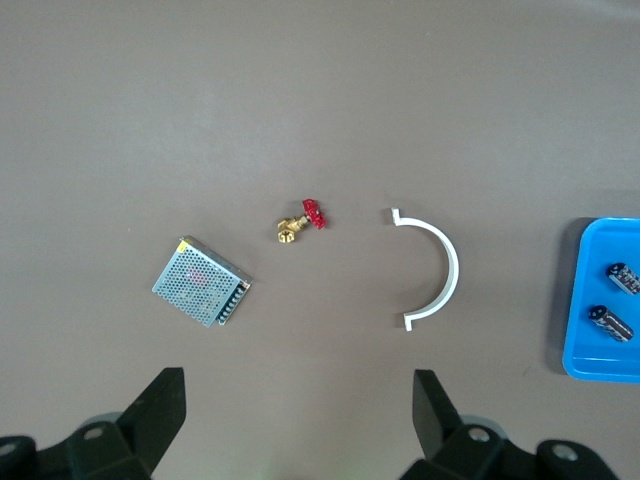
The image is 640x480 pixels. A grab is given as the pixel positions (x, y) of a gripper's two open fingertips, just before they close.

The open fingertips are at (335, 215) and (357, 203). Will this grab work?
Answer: No

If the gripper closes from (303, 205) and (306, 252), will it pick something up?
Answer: No

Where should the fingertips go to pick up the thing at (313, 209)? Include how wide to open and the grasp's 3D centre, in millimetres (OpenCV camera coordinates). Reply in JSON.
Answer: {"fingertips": [[304, 218], [326, 206]], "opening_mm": 39, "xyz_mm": [-12, -49, 606]}

